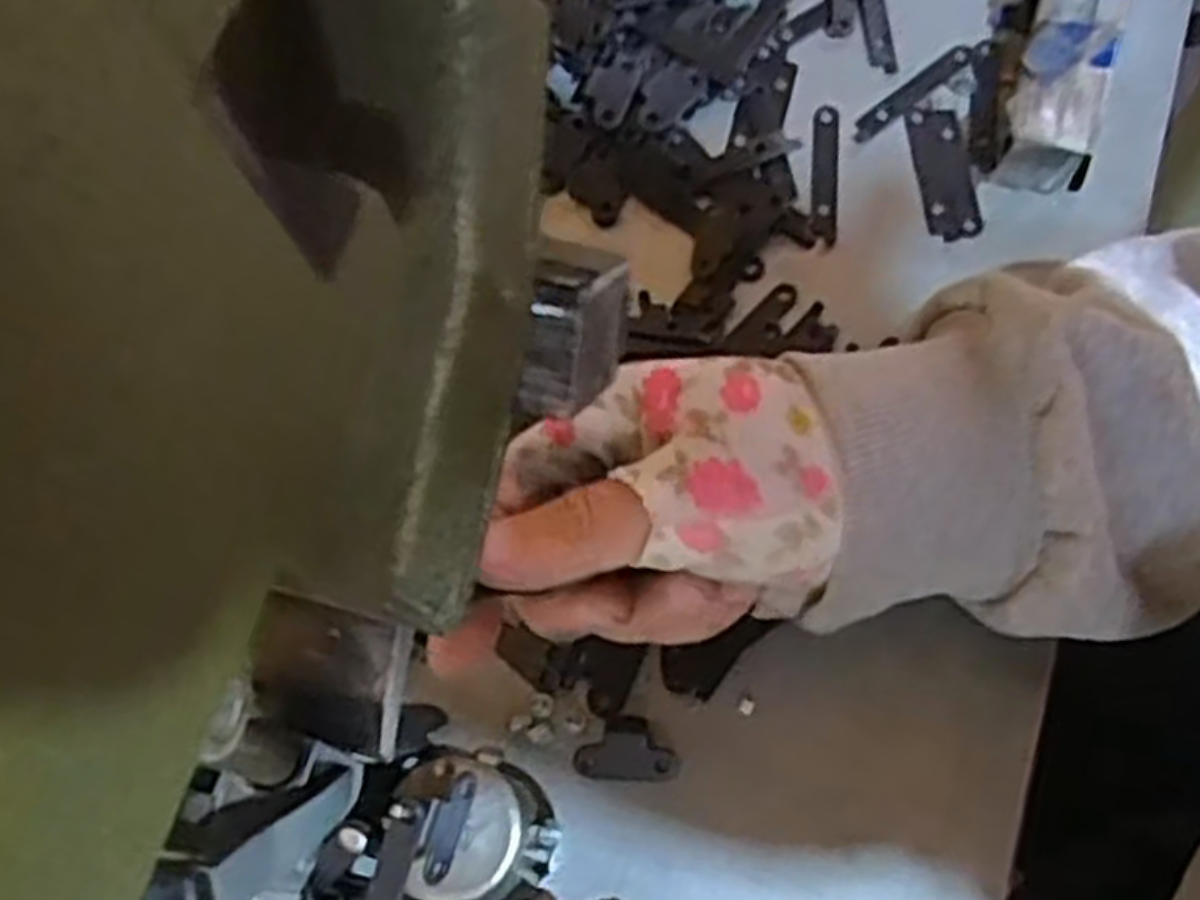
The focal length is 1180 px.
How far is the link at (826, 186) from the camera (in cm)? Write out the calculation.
Opposite edges: (826, 106), (821, 247)
Real span ≈ 4.8 cm
Apparent span = sqrt((826 - 821)^2 + (247 - 106)^2) = 141 px
Depth = focal length * real span / apparent span = 1180 * 4.8 / 141 = 40.2 cm
